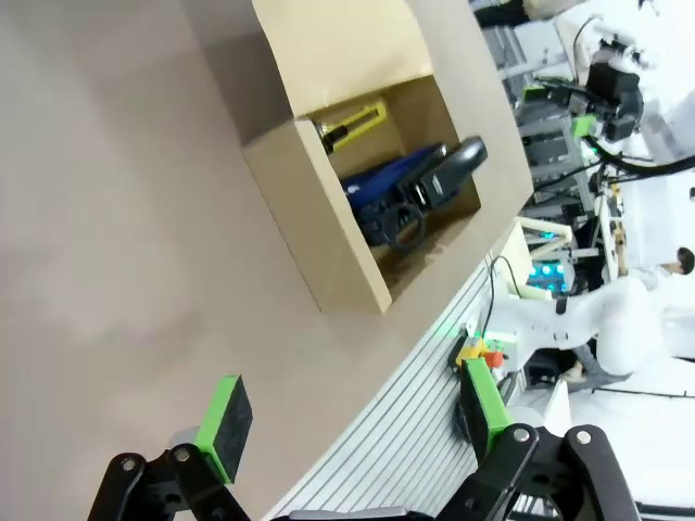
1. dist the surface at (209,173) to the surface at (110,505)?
Approx. 29 centimetres.
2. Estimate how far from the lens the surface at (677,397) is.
Approx. 196 centimetres.
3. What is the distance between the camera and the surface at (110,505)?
Approx. 7 centimetres.
